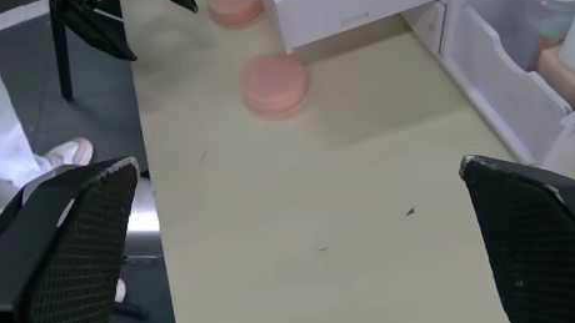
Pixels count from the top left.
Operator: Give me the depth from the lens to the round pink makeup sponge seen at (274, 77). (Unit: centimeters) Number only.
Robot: 38.9
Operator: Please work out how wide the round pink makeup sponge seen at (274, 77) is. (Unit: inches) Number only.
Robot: 2.0
